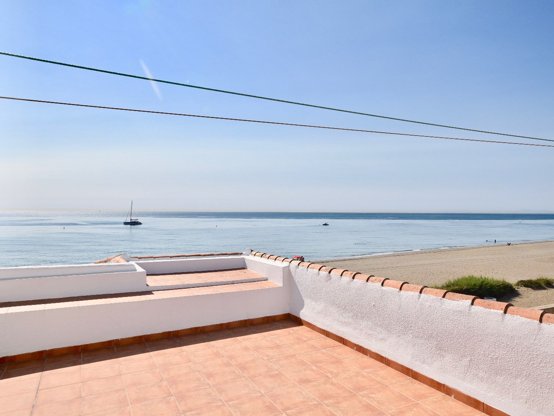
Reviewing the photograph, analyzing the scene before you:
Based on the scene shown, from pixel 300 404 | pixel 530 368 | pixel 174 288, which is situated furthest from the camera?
pixel 174 288

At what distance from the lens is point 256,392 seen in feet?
12.2

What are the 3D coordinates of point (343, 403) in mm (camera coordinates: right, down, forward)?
(691, 2037, 3475)

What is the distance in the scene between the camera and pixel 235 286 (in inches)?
251

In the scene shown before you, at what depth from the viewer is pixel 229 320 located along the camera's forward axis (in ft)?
19.3

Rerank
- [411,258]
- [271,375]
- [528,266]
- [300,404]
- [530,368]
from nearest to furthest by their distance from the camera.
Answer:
[530,368]
[300,404]
[271,375]
[528,266]
[411,258]

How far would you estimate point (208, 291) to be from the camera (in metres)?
5.92

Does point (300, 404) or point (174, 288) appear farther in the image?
point (174, 288)

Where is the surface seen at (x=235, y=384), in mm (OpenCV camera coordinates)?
(-484, 2065, 3902)

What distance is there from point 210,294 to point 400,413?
3.40 metres

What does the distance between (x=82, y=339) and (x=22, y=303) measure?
3.73ft

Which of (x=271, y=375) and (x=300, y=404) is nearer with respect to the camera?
(x=300, y=404)

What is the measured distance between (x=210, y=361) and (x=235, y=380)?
656 millimetres

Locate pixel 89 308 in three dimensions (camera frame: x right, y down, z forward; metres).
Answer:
(-2.71, 1.45, 4.79)

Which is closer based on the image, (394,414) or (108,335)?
(394,414)

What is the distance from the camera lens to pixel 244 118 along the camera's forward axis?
5.08 metres

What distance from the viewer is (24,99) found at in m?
3.05

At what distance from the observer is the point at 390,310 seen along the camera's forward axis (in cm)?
434

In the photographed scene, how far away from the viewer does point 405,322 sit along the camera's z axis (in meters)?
4.12

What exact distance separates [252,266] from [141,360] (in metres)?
3.67

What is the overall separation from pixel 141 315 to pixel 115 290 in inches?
39.7

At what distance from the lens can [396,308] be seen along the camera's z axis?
425 centimetres

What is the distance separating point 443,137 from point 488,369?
5.14 meters
